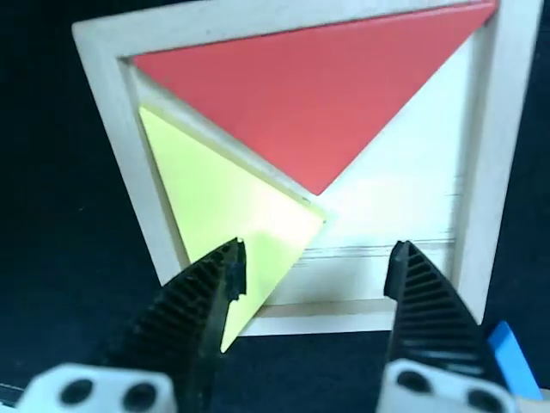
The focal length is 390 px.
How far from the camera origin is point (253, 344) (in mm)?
176

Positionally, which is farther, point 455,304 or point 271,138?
point 271,138

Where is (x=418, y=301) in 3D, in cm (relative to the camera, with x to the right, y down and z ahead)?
(3.7, 2.5, 9.9)

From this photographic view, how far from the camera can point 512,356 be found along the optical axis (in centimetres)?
16.4

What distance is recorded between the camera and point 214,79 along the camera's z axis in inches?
4.74

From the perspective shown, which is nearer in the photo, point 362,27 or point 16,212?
point 362,27

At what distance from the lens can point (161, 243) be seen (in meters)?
0.15

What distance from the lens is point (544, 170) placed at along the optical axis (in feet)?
0.44

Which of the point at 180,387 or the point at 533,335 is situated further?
the point at 533,335

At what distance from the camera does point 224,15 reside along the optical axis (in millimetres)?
112

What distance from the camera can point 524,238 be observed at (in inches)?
5.73

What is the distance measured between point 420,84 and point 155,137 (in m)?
0.09

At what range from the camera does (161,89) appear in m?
0.12

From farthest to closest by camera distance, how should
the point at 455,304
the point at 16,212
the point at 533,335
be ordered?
the point at 533,335 → the point at 16,212 → the point at 455,304

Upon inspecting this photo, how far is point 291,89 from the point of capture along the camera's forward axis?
12.1 cm

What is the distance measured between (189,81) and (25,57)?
0.05 meters

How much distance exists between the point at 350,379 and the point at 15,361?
0.530 ft

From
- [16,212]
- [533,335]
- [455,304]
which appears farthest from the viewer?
[533,335]

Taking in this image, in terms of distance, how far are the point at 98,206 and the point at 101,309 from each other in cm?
5.1

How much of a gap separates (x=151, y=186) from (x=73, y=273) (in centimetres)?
5.6

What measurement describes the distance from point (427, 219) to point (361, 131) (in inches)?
1.73

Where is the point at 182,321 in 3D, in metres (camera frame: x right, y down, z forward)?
(-0.021, 0.029, 0.095)

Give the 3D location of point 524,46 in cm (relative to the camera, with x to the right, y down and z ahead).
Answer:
(7.4, -4.4, 11.3)
